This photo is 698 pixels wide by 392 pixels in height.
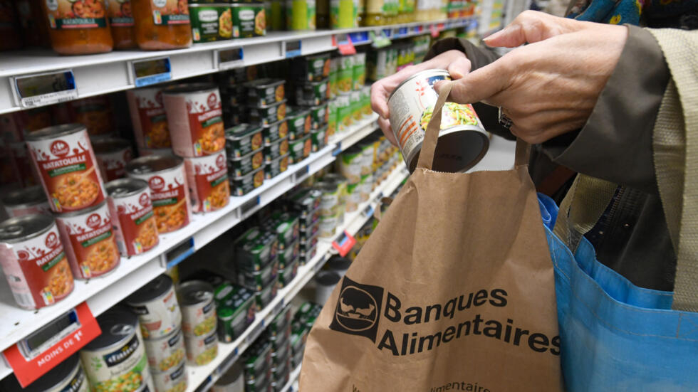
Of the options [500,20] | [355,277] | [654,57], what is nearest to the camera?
[654,57]

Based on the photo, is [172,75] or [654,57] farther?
[172,75]

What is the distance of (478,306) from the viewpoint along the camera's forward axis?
71cm

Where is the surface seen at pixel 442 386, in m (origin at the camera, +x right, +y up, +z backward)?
(0.17, -0.35, -0.77)

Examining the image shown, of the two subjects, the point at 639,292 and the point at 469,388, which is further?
the point at 469,388

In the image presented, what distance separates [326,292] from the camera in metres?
2.53

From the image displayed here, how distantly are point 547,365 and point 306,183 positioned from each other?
1594 mm

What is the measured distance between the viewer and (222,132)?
1.31 m

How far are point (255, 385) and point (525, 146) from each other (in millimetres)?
1591

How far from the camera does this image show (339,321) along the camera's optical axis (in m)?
0.71

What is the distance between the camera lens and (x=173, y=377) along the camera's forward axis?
1.29 metres

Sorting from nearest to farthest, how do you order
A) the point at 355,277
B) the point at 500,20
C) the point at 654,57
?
1. the point at 654,57
2. the point at 355,277
3. the point at 500,20

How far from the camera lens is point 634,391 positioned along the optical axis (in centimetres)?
54

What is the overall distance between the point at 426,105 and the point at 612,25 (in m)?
0.30

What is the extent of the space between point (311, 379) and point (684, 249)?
60 centimetres

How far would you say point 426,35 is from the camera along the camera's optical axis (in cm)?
311

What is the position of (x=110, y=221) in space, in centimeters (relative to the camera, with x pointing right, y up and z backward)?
(-57, -6, -100)

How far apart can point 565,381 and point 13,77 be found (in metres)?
1.04

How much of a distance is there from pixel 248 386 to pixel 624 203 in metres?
1.63

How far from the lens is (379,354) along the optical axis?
27.4 inches

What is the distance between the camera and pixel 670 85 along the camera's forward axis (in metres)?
0.46

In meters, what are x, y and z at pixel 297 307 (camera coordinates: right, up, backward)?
(-0.30, -0.65, -2.43)
